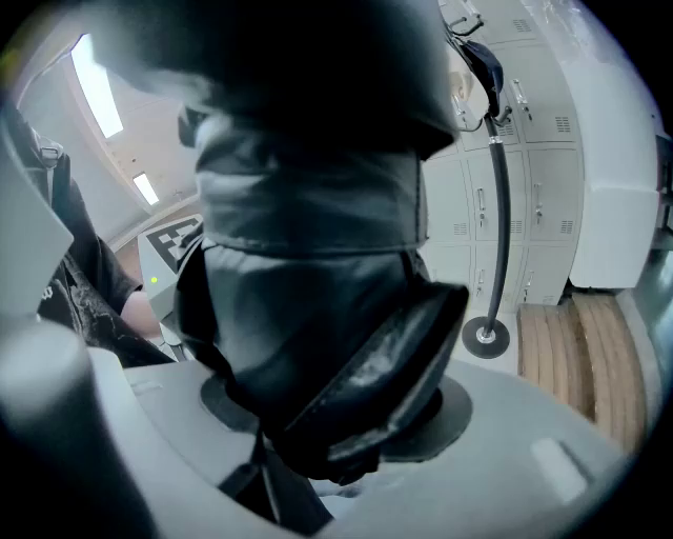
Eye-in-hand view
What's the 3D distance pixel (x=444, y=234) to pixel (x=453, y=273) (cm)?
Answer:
My estimate is 26.5 centimetres.
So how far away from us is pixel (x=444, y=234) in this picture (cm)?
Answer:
Around 77.8 centimetres.
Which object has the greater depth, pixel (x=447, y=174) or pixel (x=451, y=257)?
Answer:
Pixel (x=451, y=257), by depth.
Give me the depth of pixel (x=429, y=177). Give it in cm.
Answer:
The camera is 67.0 centimetres from pixel (x=429, y=177).
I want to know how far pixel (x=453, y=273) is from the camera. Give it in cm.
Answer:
Close to 85.4 centimetres.
